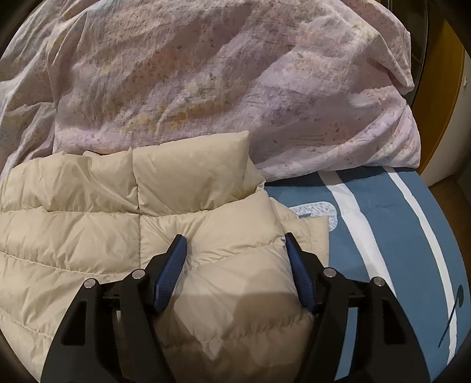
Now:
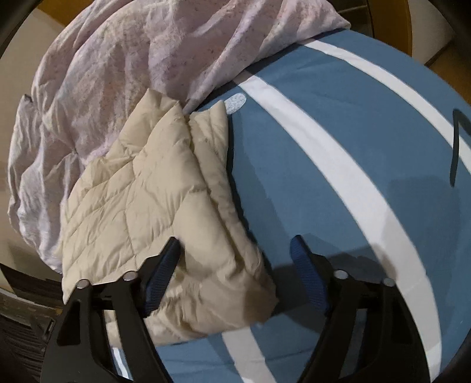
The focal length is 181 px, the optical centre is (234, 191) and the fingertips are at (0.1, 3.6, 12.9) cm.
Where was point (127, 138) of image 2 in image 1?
[150, 176]
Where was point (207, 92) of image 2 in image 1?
[295, 174]
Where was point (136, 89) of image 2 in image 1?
[210, 92]
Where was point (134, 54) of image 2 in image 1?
[257, 42]
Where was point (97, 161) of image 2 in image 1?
[75, 162]
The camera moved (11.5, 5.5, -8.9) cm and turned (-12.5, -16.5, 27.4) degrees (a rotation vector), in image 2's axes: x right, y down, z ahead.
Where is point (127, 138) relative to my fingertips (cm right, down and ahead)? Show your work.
In image 1: (150, 176)
Lens distortion: too large to triangulate
Estimated depth: about 20.2 cm
Right of the camera: about -14.2 cm
Down from the camera: about -7.0 cm
From the fingertips = (right, down, depth) - fingertips = (-14.2, -7.0, 20.2) - (0.1, 3.6, 12.9) = (-14.3, -10.6, 7.3) cm
If I closed now, would that point be between the fingertips? no
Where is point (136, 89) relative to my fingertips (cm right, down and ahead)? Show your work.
In image 1: (210, 92)
Lens distortion: too large to triangulate
Estimated depth: about 19.8 cm
Right of the camera: about -13.9 cm
Down from the camera: about -14.5 cm
From the fingertips = (right, down, depth) - fingertips = (-13.9, -14.5, 19.8) - (0.1, 3.6, 12.9) = (-14.0, -18.1, 6.9) cm
If I closed now, would that point be between the fingertips? no
